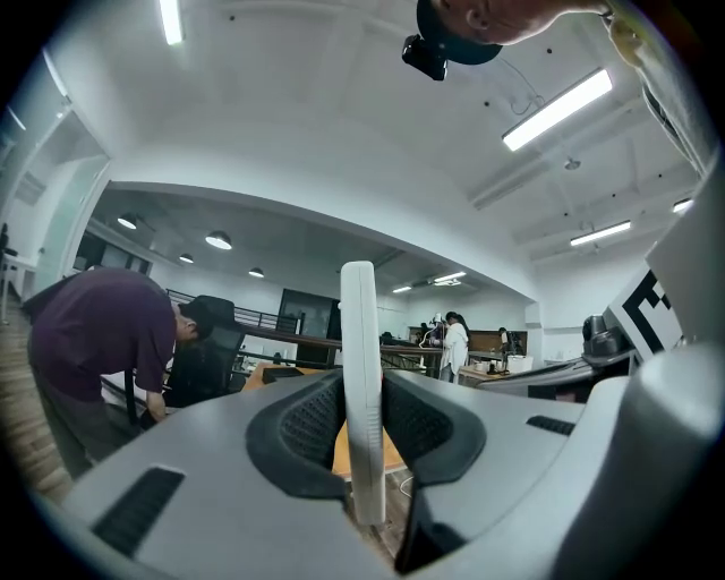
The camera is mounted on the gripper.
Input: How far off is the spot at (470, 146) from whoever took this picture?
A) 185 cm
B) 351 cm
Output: A) 185 cm
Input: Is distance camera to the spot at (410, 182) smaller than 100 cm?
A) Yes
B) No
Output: B) No
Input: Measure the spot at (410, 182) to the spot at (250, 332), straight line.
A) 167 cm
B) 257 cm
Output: B) 257 cm
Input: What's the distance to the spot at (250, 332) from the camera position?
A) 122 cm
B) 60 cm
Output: A) 122 cm
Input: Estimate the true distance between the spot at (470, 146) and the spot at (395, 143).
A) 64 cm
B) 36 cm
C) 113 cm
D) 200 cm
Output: C) 113 cm
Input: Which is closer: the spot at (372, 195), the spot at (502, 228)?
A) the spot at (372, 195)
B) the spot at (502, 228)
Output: A) the spot at (372, 195)
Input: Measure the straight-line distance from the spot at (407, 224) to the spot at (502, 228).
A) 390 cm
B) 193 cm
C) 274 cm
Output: C) 274 cm
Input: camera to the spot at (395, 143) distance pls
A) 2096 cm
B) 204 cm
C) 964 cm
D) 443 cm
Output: B) 204 cm
